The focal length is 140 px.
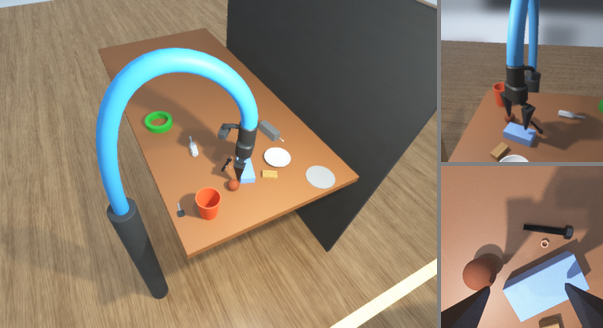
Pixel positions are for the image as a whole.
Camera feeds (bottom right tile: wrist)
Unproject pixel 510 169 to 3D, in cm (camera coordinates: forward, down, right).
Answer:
(17.2, -9.6, -1.4)

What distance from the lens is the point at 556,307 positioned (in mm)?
194

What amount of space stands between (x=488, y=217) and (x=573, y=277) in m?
0.131

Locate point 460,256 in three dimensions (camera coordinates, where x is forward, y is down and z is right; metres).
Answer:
(0.185, 0.013, -0.083)

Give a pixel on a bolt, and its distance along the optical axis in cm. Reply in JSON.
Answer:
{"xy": [552, 230], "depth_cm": 16.9}

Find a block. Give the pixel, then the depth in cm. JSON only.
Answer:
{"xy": [544, 285], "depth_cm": 16.1}

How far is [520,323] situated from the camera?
0.197m

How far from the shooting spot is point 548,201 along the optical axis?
17.6 cm

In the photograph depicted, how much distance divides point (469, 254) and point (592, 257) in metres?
0.169

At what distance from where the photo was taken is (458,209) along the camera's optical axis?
0.178 m

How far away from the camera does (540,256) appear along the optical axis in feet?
0.606

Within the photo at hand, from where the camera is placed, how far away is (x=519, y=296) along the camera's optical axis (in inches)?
6.40

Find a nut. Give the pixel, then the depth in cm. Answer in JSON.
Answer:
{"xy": [547, 243], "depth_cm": 17.9}

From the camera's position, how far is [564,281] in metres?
0.160

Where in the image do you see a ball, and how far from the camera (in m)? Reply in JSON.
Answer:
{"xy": [479, 274], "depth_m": 0.148}

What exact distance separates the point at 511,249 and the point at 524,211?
53 millimetres

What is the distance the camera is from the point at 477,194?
6.91 inches
